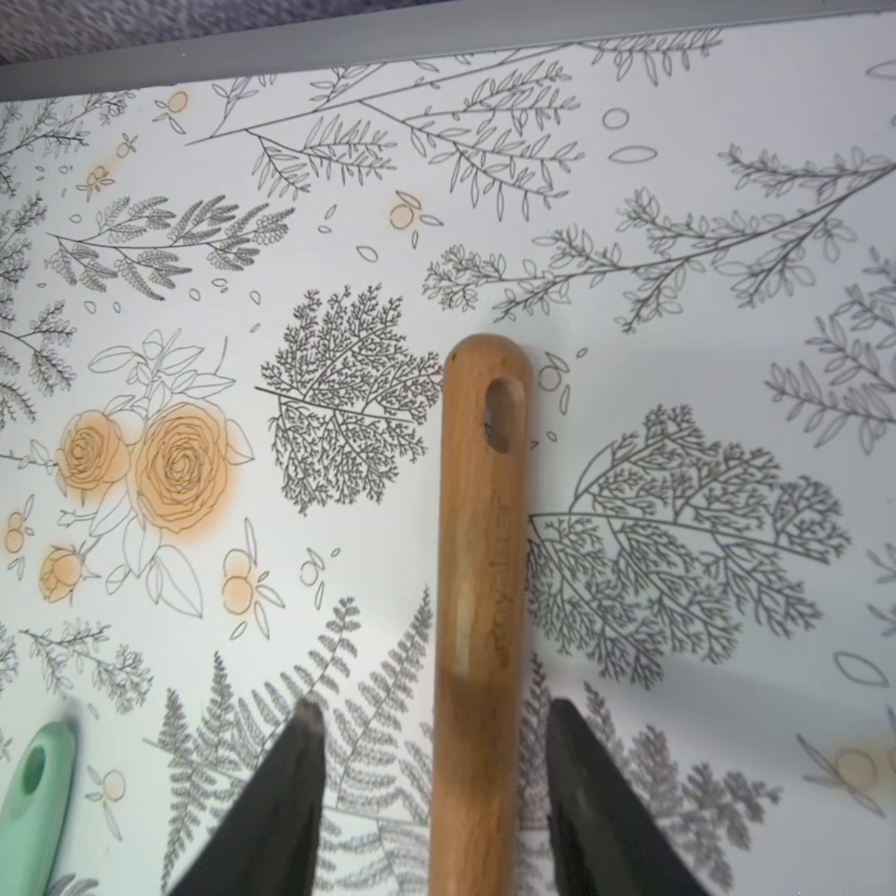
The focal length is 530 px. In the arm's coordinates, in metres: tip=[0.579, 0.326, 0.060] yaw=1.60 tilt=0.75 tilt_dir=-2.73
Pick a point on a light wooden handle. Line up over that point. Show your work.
Light wooden handle: pixel (480, 525)
Going straight down, the gripper lands at: (457, 705)
Error right in the image ≈ 0.006 m
Error up in the image ≈ 0.035 m
Image right, in the arm's axes = (cos(yaw), sin(yaw)) = (cos(1.60), sin(1.60)) = (-0.029, 1.000)
Image up, in the arm's axes = (-sin(yaw), cos(yaw)) = (-1.000, -0.029)
Move = error right × image right + error up × image up = 0.006 × (-0.029, 1.000) + 0.035 × (-1.000, -0.029) = (-0.035, 0.005) m
Target = tip + move = (0.579, 0.326) + (-0.035, 0.005) = (0.544, 0.331) m
Distance to move = √((-0.035)² + 0.005²) = 0.035 m
Lined up already (within 0.02 m)? 0.035 ≥ 0.02, so no
